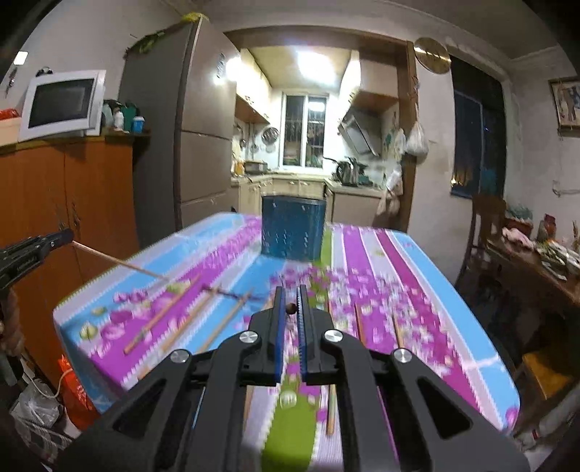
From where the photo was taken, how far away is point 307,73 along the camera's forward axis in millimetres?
2522

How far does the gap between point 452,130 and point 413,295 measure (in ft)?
5.492

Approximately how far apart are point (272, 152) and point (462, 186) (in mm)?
2922

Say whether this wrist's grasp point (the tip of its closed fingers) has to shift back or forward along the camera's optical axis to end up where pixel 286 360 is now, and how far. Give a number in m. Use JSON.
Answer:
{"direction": "forward", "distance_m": 0.116}

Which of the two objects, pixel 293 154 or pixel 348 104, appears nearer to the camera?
pixel 348 104

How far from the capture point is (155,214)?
999 mm

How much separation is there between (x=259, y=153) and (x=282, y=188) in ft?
2.723

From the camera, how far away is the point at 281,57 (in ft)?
6.717

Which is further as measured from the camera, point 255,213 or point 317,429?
point 255,213

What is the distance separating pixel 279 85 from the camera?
3021 mm

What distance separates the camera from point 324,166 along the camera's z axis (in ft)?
11.958

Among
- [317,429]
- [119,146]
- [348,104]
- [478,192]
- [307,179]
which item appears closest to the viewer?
[317,429]

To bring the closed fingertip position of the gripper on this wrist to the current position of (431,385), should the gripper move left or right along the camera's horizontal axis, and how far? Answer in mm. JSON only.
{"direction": "right", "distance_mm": 44}

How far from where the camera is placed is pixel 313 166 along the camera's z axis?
12.106ft

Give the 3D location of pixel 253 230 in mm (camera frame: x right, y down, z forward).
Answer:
(-123, -31, 721)

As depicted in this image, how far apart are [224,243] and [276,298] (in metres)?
0.519

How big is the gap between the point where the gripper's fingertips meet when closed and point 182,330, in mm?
230

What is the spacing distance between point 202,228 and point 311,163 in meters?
3.298

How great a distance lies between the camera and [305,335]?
0.083 m

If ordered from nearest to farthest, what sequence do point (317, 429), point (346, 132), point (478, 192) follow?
point (317, 429) → point (478, 192) → point (346, 132)

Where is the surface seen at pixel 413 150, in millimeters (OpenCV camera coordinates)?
(868, -633, 1316)

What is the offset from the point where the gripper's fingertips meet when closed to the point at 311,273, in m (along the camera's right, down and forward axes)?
(0.041, 0.034, 0.336)

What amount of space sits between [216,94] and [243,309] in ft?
4.049

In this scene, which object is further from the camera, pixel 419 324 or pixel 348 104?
pixel 348 104

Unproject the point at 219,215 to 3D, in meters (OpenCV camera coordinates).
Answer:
(-0.300, -0.103, 0.890)

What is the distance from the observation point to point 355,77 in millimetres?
1646

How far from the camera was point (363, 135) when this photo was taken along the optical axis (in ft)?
7.126
